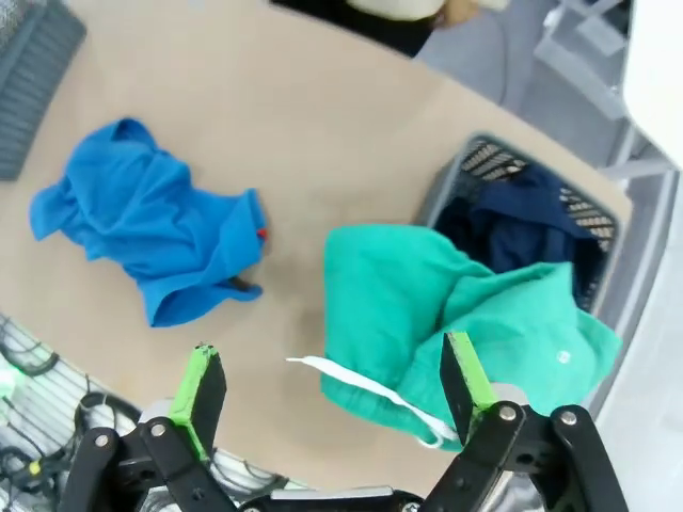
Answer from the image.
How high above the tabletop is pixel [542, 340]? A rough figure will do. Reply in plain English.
It's 21 cm up.
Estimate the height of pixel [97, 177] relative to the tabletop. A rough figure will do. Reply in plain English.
It's 7 cm up.
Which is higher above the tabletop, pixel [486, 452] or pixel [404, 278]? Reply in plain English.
It's pixel [486, 452].
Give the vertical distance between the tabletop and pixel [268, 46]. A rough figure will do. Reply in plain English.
Its height is 0 cm.
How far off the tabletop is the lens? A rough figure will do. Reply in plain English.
The camera is at 48 cm.
